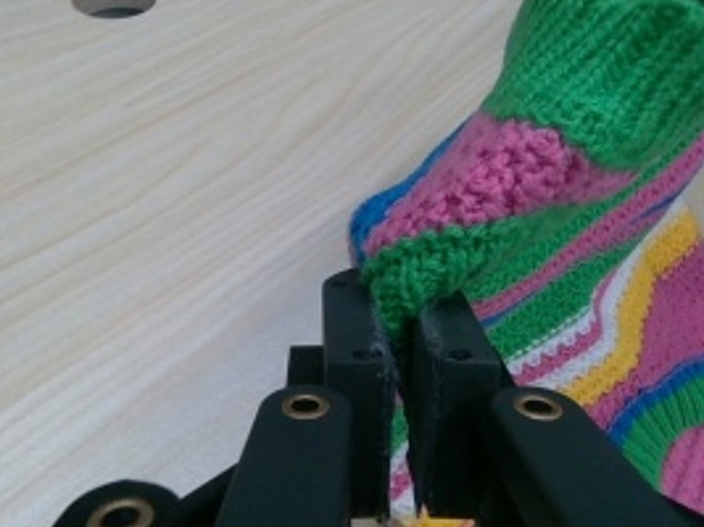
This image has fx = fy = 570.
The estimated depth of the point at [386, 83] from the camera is 323 mm.
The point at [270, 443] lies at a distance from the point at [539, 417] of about 33 mm.
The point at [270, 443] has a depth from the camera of 65 mm.
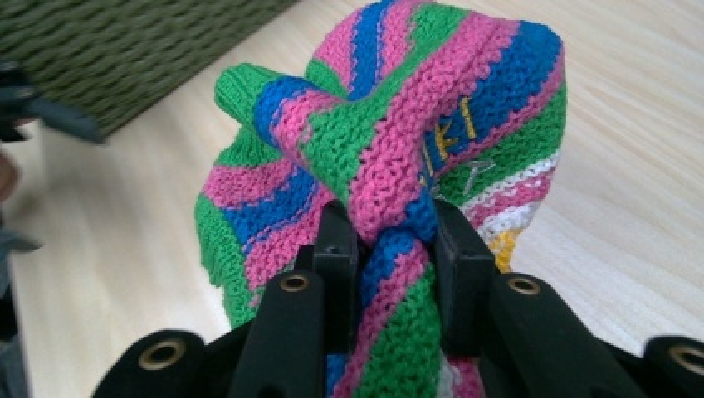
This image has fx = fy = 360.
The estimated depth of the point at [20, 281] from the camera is 293 mm.
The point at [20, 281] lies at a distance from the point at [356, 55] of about 345 mm.
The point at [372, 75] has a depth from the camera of 104 mm.
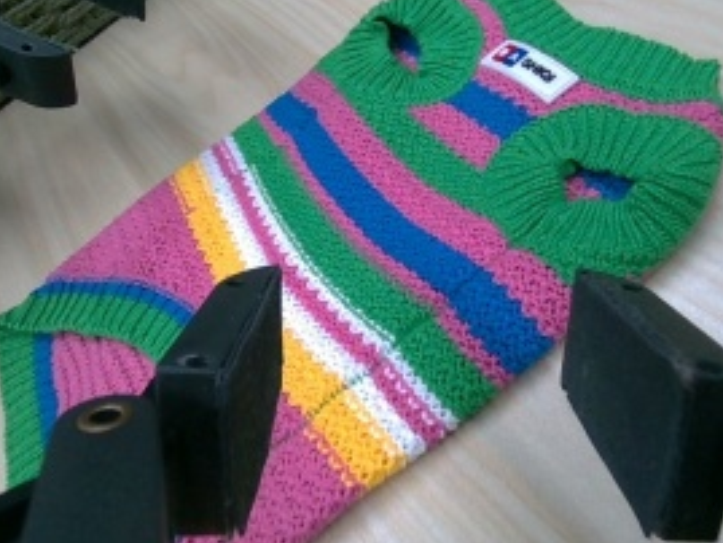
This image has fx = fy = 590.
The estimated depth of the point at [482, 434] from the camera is 159 mm.
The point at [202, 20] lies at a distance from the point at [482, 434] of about 281 mm.
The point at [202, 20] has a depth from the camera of 330 mm.
